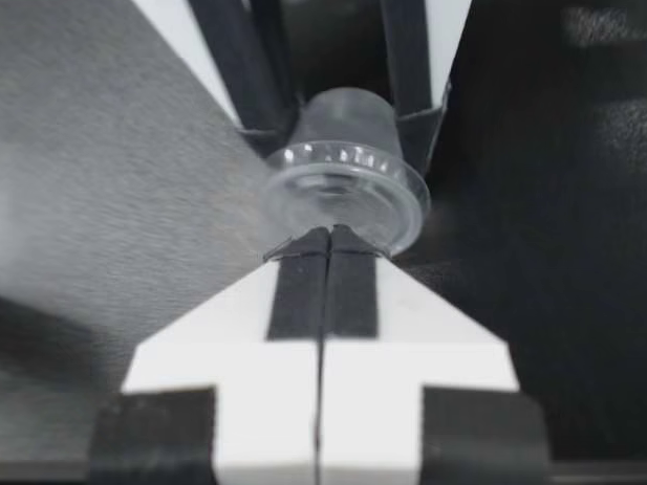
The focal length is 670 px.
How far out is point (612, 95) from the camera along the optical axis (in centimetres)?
18.4

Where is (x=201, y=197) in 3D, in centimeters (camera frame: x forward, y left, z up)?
(22.7, 4.1, 1.5)

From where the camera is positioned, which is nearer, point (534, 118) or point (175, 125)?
point (534, 118)

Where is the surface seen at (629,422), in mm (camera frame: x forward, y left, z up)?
(168, -77, -46)

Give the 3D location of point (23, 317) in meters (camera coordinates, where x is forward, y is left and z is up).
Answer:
(0.248, 0.112, -0.028)

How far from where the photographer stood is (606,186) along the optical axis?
7.09 inches

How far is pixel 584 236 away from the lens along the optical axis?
0.180m

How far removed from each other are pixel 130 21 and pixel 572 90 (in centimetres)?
16.3

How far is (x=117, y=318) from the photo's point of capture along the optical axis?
231 millimetres

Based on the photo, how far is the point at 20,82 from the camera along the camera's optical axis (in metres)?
0.271

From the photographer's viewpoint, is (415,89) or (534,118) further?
(534,118)

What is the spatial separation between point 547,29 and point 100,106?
0.160 metres

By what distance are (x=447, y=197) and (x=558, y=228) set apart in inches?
1.27

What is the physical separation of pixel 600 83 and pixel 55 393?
0.204 m

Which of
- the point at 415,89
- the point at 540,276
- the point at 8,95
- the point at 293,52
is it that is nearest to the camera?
the point at 415,89

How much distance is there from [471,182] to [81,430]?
0.507 ft

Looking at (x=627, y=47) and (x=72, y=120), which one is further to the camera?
(x=72, y=120)

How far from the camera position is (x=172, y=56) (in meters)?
0.244

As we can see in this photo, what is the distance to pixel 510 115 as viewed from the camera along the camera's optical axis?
19.3cm

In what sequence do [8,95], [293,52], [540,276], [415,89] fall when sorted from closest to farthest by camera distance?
[415,89] → [540,276] → [293,52] → [8,95]

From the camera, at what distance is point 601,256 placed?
17.8cm

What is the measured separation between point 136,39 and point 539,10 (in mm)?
144

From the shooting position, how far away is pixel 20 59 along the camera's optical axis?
273 mm
